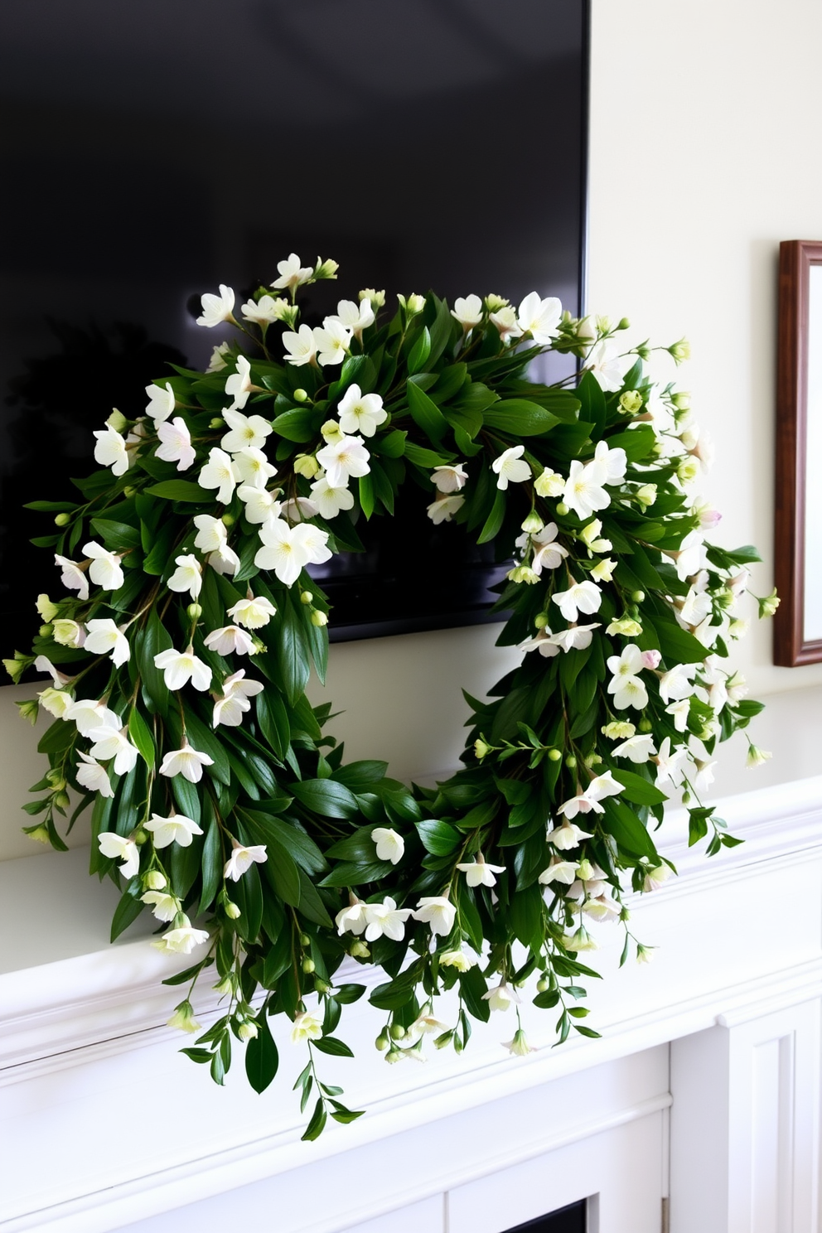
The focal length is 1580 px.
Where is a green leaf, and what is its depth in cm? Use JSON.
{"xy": [262, 1056], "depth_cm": 118.1}
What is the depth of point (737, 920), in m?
1.599
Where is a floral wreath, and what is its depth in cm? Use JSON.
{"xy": [258, 631], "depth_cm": 117.7}
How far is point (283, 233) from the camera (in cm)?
135.9
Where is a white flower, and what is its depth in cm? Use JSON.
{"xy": [290, 548], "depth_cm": 112.6}
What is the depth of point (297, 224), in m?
1.367
